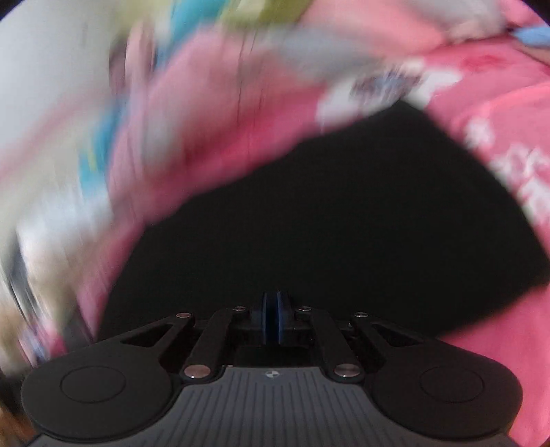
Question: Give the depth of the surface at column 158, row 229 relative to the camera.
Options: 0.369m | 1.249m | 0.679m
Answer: 0.369m

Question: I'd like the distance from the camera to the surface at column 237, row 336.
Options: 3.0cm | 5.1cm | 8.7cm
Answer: 8.7cm

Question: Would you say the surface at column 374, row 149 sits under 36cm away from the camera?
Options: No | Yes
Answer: Yes

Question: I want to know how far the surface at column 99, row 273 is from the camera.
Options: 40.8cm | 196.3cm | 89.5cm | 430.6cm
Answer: 40.8cm

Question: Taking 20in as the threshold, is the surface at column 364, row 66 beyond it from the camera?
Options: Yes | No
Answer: No

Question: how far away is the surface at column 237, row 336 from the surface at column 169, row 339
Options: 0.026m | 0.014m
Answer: 0.026m

